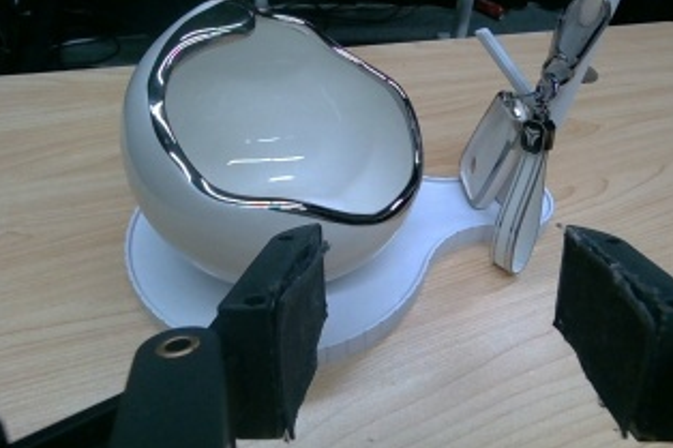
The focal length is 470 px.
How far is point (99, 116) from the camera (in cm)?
33.4
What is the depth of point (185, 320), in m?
0.221
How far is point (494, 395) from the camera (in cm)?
22.9
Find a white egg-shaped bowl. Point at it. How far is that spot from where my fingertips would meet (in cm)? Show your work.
Where the fingertips would meet: at (438, 264), depth ≈ 11.4 cm
White egg-shaped bowl: at (271, 136), depth ≈ 25.9 cm
Ahead = object depth - fingertip depth = 25.9 - 11.4 = 14.5 cm
Right of the fingertips ≈ -8.1 cm
Down from the fingertips ≈ -6.2 cm
Total distance = sqrt(ahead^2 + right^2 + down^2) = sqrt(14.5^2 + (-8.1)^2 + (-6.2)^2) = 17.7 cm
